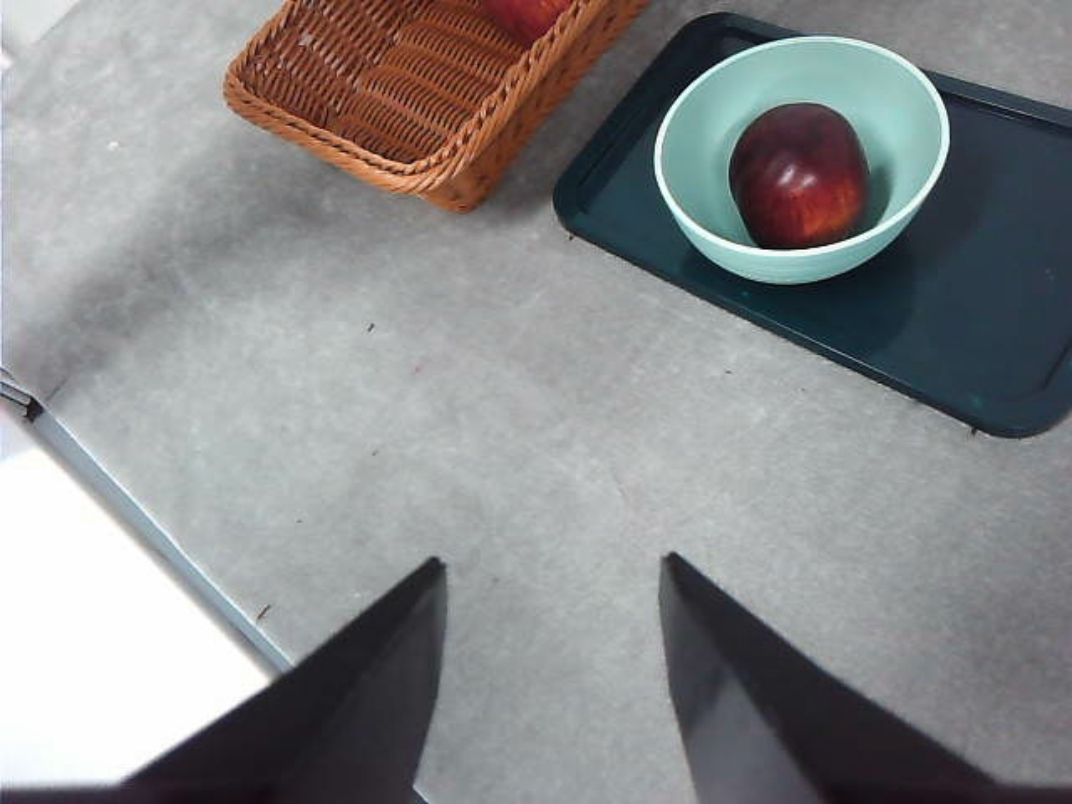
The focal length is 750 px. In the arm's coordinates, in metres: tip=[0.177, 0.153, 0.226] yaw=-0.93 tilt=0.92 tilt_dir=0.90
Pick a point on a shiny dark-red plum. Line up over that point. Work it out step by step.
Shiny dark-red plum: at (799, 173)
Spot straight below the gripper: (711, 724)
Gap right in the image ≈ 0.064 m
Gap up in the image ≈ 0.205 m
Image right, in the arm's axes = (cos(yaw), sin(yaw)) = (cos(-0.93), sin(-0.93)) = (0.598, -0.802)
Image up, in the arm's axes = (-sin(yaw), cos(yaw)) = (0.802, 0.598)
Move = gap right × image right + gap up × image up = 0.064 × (0.598, -0.802) + 0.205 × (0.802, 0.598) = (0.203, 0.071) m
Target = tip + move = (0.177, 0.153) + (0.203, 0.071) = (0.380, 0.224) m
Distance to move = √(0.203² + 0.071²) = 0.215 m
Lined up before the move (within 0.02 m)? 0.215 ≥ 0.02, so no
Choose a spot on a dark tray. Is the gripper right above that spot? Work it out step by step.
Dark tray: at (980, 360)
Spot straight below the gripper: (711, 724)
Gap right in the image ≈ 0.126 m
Gap up in the image ≈ 0.139 m
Image right, in the arm's axes = (cos(yaw), sin(yaw)) = (cos(-0.93), sin(-0.93)) = (0.598, -0.802)
Image up, in the arm's axes = (-sin(yaw), cos(yaw)) = (0.802, 0.598)
Move = gap right × image right + gap up × image up = 0.126 × (0.598, -0.802) + 0.139 × (0.802, 0.598) = (0.187, -0.018) m
Target = tip + move = (0.177, 0.153) + (0.187, -0.018) = (0.364, 0.135) m
Distance to move = √(0.187² + (-0.018)²) = 0.188 m
Lined up (within 0.02 m)? 0.188 ≥ 0.02, so no
